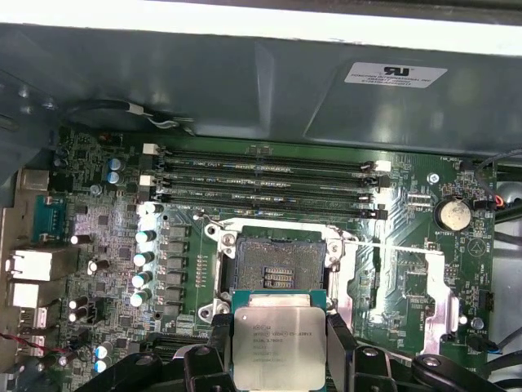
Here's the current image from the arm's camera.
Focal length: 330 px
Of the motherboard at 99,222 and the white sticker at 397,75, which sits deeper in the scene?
The motherboard

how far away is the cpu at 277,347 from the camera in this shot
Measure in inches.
~5.8 in

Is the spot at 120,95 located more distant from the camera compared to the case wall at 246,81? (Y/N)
Y

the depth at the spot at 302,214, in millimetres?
~217 mm

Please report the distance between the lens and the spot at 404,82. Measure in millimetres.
~115 mm

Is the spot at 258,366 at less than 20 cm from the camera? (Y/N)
Y

